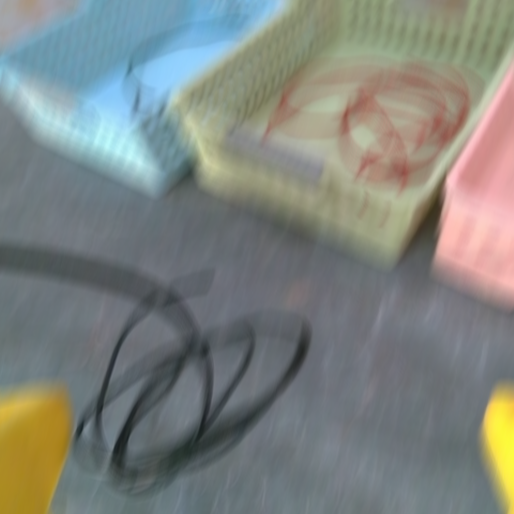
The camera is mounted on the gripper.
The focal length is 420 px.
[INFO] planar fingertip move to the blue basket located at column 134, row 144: left by 11.6cm, up by 0.3cm
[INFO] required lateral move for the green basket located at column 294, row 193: right
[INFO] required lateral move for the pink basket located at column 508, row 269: right
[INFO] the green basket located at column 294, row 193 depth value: 31.6cm
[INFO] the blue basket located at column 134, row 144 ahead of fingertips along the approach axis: 27.4cm
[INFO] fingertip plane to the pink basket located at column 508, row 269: 16.2cm
